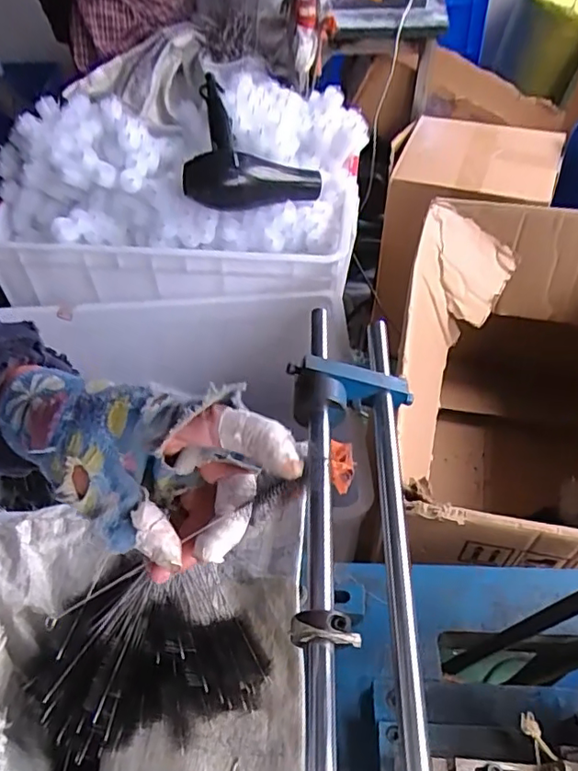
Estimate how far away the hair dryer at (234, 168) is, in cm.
94.0
